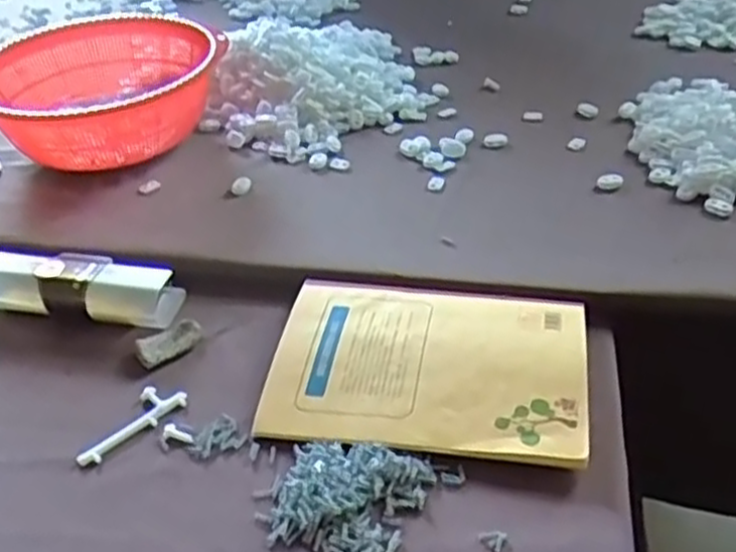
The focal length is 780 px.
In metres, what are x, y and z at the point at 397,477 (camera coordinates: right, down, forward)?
(0.018, 0.119, 0.472)

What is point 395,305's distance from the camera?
22.71 inches

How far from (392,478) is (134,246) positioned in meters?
0.341

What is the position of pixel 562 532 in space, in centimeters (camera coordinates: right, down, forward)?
(10.9, 14.3, 44.3)

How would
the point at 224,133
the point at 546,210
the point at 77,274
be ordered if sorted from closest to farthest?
the point at 77,274 → the point at 546,210 → the point at 224,133

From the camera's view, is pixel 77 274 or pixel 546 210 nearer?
pixel 77 274

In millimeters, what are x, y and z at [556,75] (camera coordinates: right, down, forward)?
(248, -264, 1012)

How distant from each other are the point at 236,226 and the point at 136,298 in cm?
13.8

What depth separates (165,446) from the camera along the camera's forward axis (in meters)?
0.512

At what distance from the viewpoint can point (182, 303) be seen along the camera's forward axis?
2.050 feet

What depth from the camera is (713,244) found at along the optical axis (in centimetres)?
61.6

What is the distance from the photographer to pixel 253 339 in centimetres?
60.2

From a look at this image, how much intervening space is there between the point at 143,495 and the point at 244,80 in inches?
19.81

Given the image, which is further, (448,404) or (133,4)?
(133,4)

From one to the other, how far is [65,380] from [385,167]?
1.127 ft

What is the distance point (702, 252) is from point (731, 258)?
2.5cm

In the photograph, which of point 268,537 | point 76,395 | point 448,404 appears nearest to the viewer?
point 268,537

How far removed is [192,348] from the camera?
58.9cm

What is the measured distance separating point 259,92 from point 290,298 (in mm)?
312

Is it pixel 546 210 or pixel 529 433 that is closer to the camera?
pixel 529 433

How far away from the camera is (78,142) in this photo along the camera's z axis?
76.5 centimetres

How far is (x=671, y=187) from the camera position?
0.687 meters

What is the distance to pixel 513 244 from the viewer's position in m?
0.645
